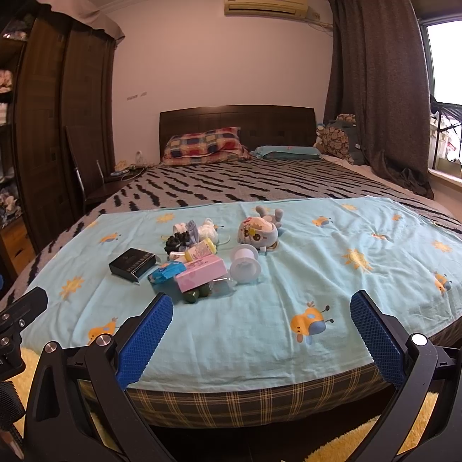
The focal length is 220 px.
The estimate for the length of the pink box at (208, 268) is 7.5 cm.
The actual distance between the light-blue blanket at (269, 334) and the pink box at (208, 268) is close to 12.5 cm.
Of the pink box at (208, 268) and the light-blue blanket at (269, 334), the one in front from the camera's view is the light-blue blanket.
